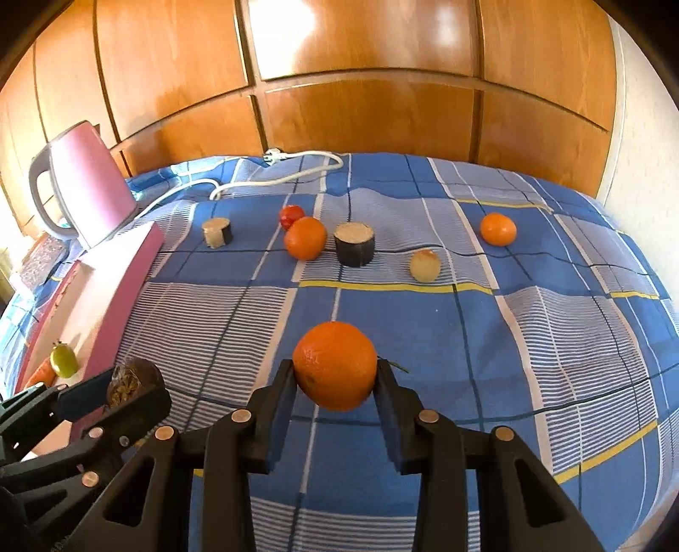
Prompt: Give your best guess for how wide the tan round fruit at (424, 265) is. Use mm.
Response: 26 millimeters

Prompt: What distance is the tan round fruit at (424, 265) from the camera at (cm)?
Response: 19.2 centimeters

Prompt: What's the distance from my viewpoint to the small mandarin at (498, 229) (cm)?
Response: 21.1 centimeters

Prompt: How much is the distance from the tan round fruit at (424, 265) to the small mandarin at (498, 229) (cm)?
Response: 10.0 centimeters

